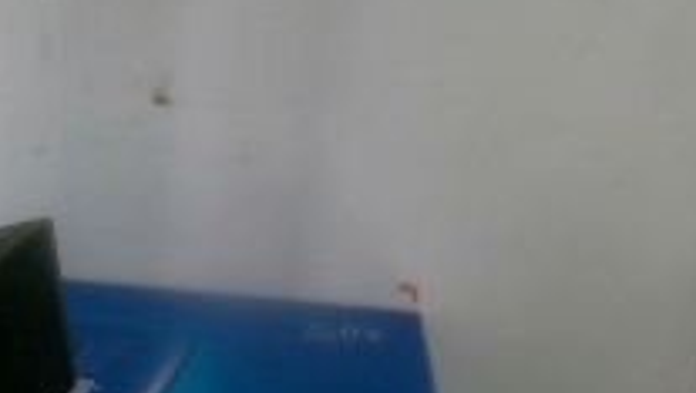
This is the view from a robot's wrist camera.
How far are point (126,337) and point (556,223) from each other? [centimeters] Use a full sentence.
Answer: From point (126,337) to point (556,223) it is 18.5 centimeters.
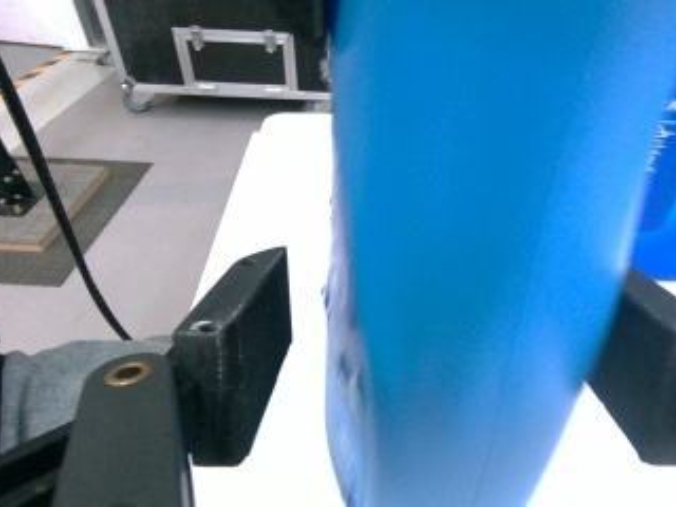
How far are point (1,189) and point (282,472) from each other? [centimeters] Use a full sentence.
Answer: From point (1,189) to point (282,472) it is 154.4 centimeters.
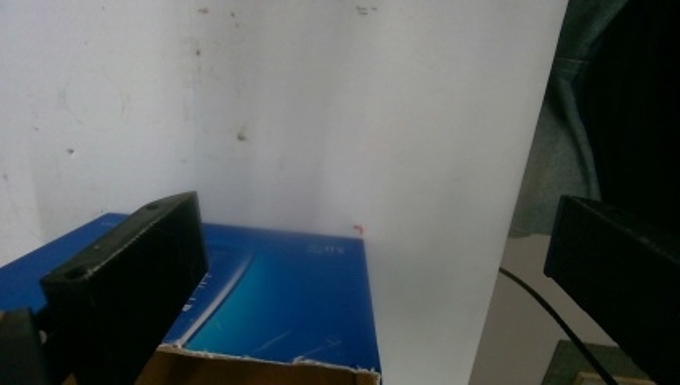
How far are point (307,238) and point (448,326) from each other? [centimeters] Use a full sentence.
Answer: From point (307,238) to point (448,326) it is 18.2 centimeters.
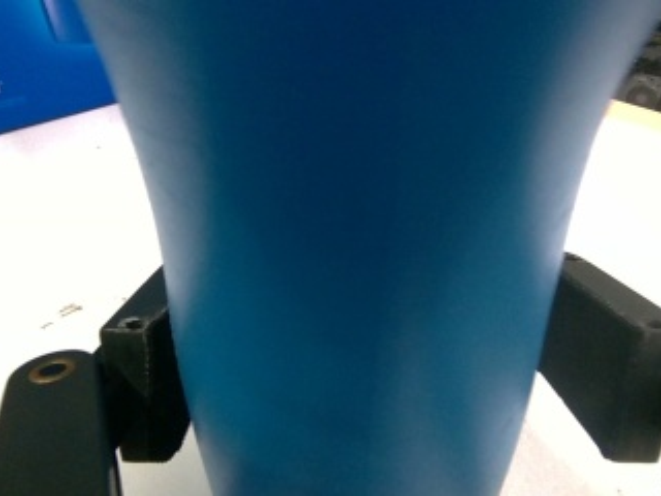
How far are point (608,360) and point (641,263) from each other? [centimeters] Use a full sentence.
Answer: From point (608,360) to point (641,263) it is 15.4 centimeters.
